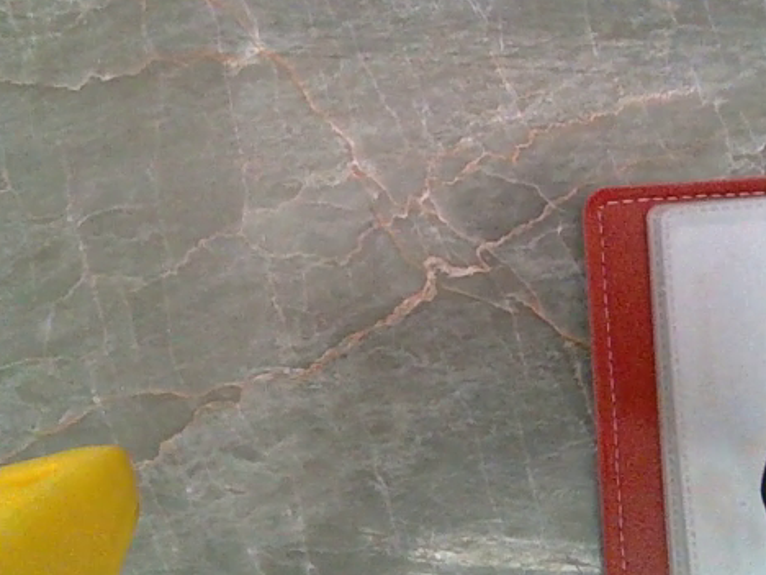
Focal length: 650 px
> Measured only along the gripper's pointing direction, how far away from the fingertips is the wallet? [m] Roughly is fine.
0.05
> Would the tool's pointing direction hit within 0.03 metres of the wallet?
No
